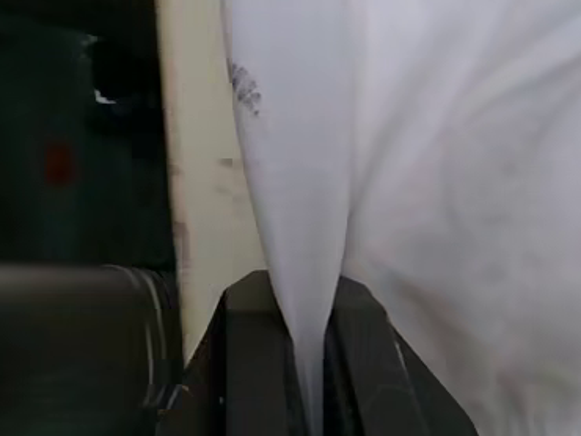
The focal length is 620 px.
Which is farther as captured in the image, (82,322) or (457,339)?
(82,322)

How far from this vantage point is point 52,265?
28.1cm

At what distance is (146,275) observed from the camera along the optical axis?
1.086ft

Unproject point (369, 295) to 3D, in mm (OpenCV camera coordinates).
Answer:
(10, 10, 77)

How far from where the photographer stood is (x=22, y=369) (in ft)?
0.80

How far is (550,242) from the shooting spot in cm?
10.3

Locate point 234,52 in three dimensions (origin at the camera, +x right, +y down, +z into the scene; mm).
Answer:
(-7, -20, 74)

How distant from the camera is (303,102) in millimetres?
75

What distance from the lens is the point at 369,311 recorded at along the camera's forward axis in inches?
2.95

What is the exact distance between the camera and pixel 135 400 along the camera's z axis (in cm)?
30.1

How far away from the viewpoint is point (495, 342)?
0.10 m

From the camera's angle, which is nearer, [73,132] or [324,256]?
[324,256]

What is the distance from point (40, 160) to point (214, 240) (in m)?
0.79

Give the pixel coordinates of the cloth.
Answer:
(468, 171)

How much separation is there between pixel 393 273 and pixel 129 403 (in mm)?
235

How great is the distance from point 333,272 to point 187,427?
1.02 inches

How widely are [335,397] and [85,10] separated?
37.2 centimetres

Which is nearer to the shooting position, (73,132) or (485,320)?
(485,320)
